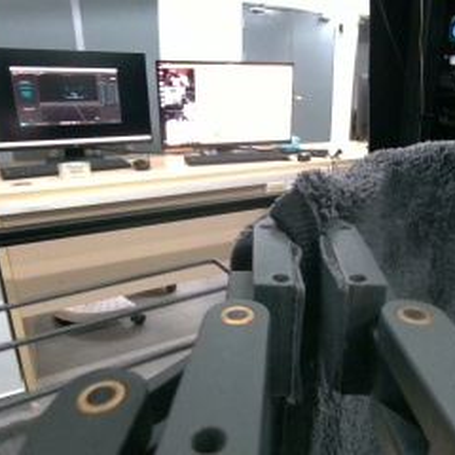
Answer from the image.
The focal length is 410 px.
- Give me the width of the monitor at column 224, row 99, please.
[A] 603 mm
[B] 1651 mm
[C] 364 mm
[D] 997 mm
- C
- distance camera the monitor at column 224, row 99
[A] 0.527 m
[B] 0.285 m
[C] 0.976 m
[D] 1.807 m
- D
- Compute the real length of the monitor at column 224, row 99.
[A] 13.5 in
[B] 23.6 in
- B
